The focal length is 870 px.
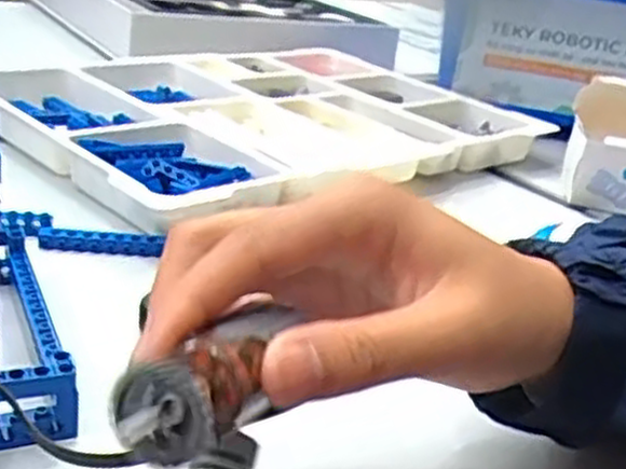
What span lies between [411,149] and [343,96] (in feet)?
0.399

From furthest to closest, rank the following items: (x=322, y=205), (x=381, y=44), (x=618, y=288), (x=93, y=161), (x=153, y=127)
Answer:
(x=381, y=44) > (x=153, y=127) > (x=93, y=161) > (x=618, y=288) > (x=322, y=205)

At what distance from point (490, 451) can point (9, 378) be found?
0.584ft

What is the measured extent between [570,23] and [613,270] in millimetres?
470

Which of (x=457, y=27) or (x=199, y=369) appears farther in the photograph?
(x=457, y=27)

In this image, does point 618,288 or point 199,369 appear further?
point 618,288

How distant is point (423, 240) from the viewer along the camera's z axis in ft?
0.835

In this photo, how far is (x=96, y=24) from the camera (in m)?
0.843

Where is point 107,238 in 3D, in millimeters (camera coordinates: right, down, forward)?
(-104, 2, 439)

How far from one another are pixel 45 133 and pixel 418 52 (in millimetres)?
663

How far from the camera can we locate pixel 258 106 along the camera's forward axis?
631 millimetres

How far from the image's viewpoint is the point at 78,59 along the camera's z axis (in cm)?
93.2

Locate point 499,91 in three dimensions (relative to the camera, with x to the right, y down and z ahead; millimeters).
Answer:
(160, -123, 740)

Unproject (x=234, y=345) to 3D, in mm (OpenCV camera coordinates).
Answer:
(-19, 28, 216)

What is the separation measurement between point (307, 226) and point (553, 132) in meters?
0.471

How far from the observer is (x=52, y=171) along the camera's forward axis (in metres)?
0.529

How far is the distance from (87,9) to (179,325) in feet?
2.392

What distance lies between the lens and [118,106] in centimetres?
59.7

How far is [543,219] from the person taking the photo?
59.9 centimetres

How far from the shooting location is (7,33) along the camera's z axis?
1.035 metres

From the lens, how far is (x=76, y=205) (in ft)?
1.674

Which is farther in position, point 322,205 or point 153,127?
point 153,127

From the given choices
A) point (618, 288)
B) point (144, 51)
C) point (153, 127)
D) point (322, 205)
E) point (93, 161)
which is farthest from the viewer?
point (144, 51)
